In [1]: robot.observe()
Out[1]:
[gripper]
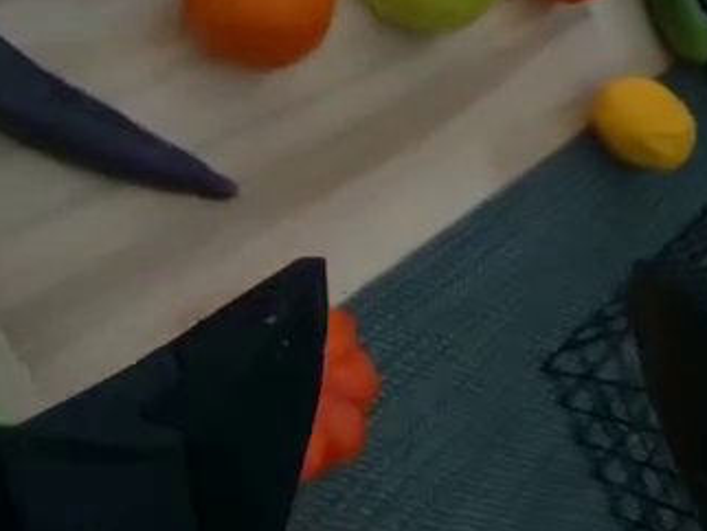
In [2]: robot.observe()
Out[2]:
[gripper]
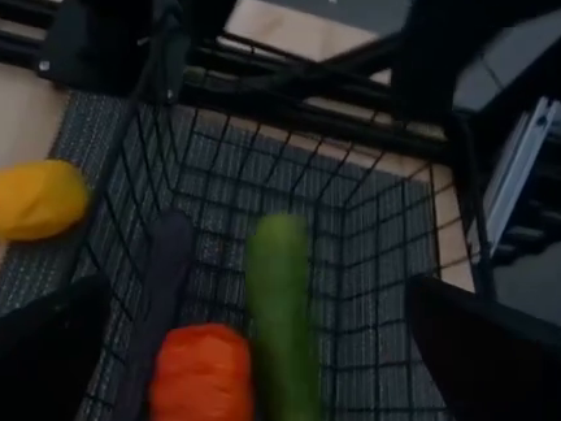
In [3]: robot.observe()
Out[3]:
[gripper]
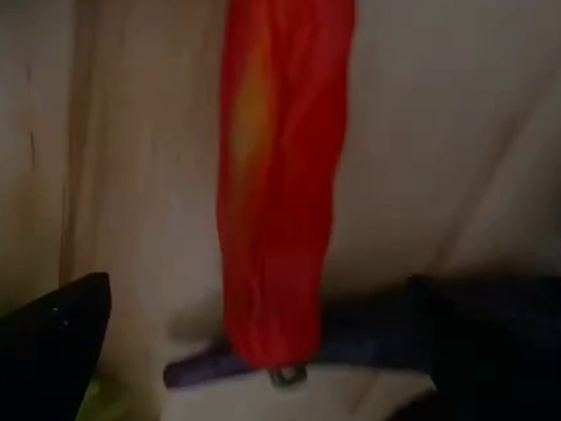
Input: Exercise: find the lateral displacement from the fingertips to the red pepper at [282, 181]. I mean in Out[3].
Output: 3 millimetres right
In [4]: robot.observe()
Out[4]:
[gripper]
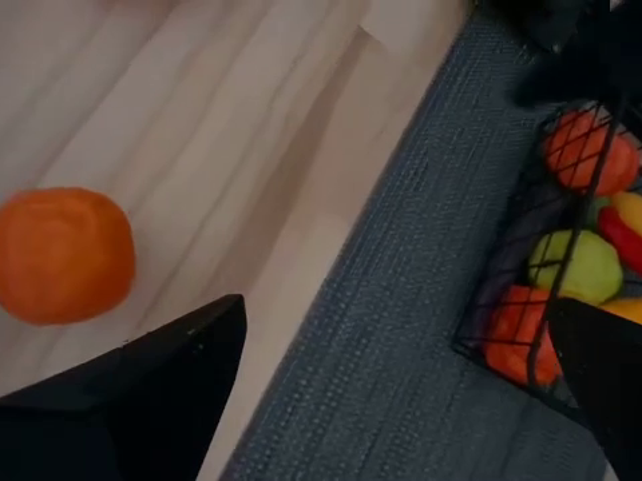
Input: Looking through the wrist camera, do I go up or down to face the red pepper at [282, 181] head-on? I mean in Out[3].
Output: up
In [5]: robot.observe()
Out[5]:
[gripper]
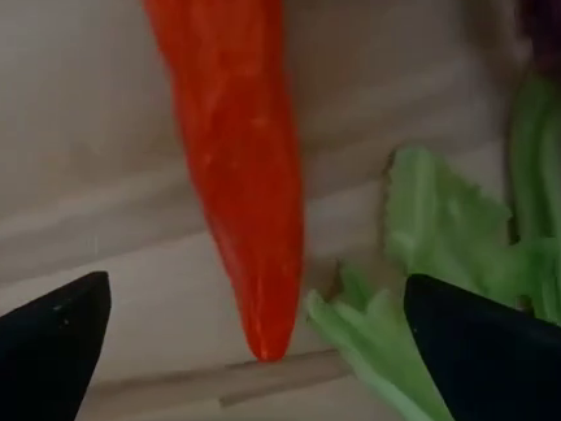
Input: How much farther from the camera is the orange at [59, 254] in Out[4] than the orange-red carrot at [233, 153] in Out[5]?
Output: 99 millimetres
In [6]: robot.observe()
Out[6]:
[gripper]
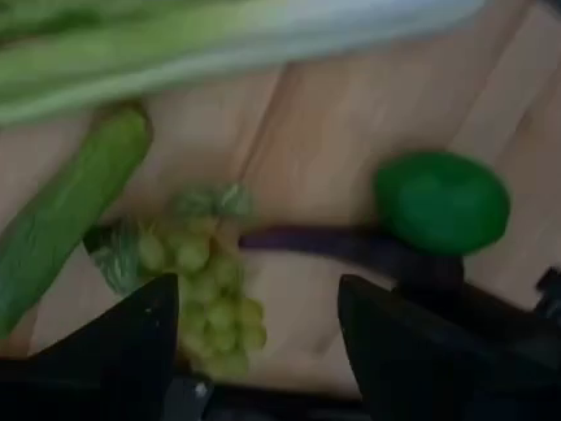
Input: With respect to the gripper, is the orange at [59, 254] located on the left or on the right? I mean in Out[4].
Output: left
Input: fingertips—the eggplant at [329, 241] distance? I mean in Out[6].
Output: 193 millimetres
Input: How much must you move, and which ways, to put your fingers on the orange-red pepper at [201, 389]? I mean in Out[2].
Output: 25 millimetres left, 109 millimetres down, 89 millimetres forward
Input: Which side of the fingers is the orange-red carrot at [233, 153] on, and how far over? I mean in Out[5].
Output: 9 millimetres left
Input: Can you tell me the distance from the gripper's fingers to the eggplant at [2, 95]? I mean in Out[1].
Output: 236 millimetres
